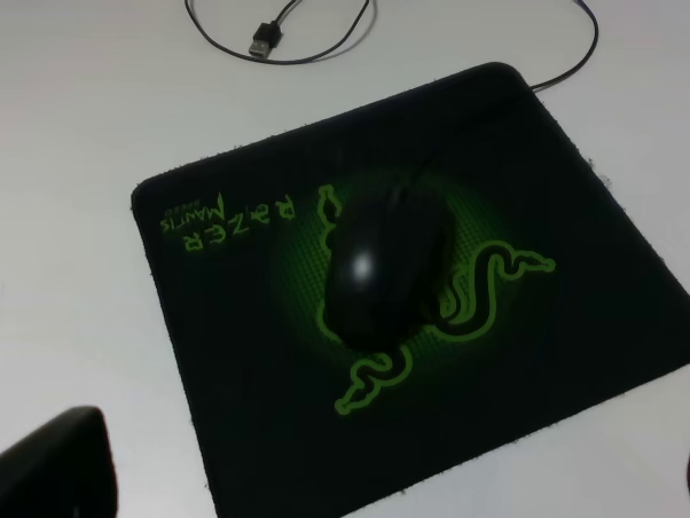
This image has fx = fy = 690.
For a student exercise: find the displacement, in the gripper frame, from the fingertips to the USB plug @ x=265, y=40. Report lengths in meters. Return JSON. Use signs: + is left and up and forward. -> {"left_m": 0.080, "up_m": 0.036, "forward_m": 0.437}
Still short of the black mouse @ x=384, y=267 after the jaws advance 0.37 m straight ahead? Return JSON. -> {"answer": false}
